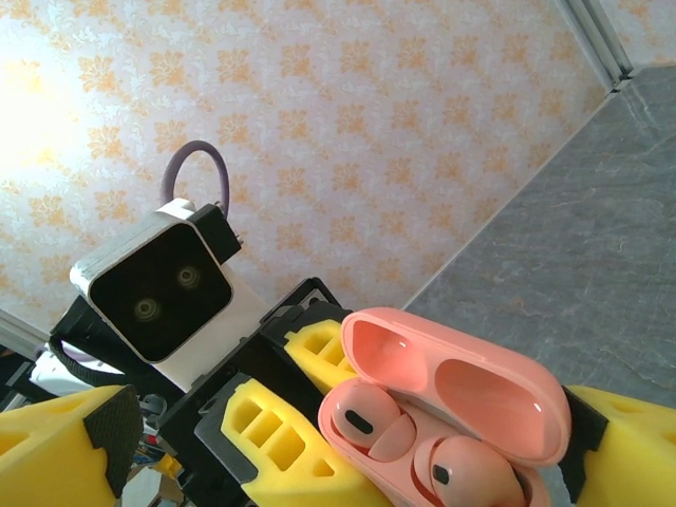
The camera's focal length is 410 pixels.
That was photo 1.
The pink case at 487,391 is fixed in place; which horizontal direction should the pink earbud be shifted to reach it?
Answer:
Right.
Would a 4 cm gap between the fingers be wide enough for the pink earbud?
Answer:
Yes.
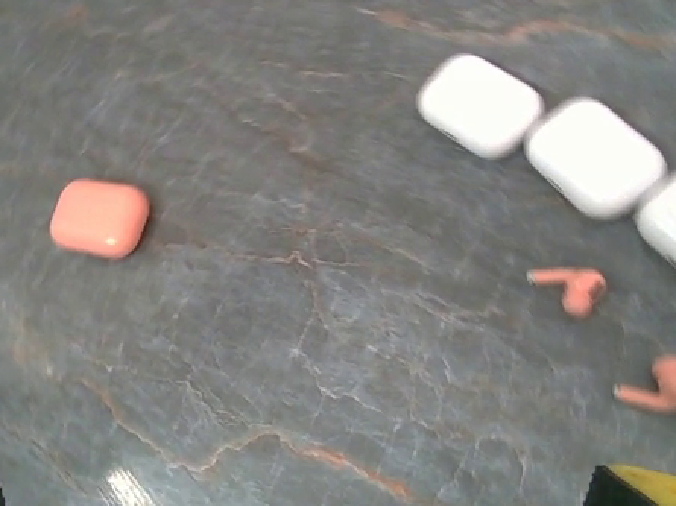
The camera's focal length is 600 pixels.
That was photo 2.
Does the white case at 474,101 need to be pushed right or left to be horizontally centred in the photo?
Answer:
Left.
